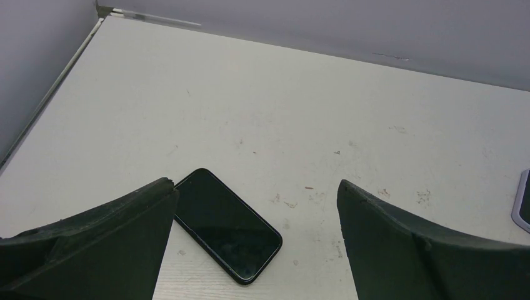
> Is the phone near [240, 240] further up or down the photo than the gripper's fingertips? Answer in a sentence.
The phone near [240, 240] is further down in the photo.
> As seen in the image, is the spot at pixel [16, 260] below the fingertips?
Yes.
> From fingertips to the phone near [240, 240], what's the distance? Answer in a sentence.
The straight-line distance between the gripper tips and the phone near [240, 240] is 0.195 meters.
